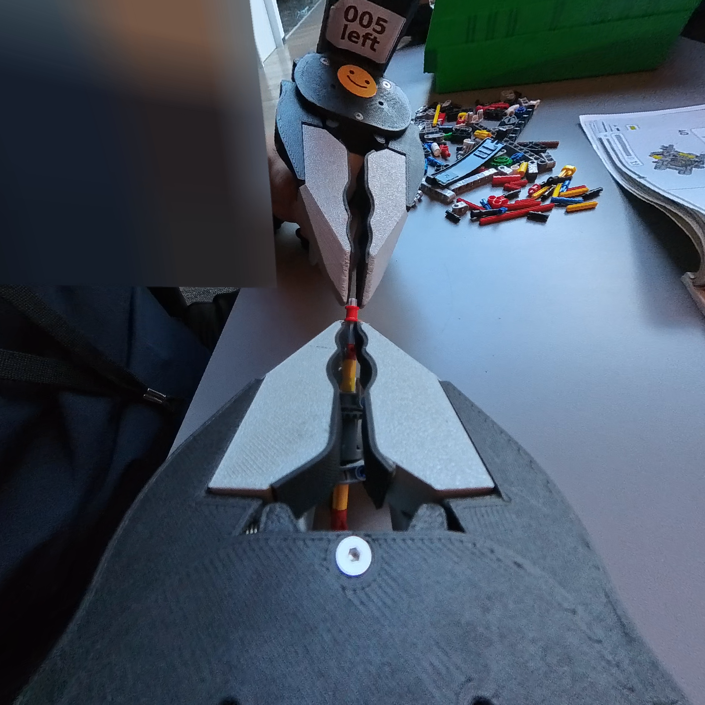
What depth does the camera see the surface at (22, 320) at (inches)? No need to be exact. around 7 inches
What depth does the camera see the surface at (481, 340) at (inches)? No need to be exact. around 8 inches
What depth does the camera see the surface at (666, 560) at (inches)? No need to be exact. around 5 inches
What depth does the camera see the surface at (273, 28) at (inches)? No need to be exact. around 142 inches
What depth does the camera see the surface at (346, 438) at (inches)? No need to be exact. around 6 inches
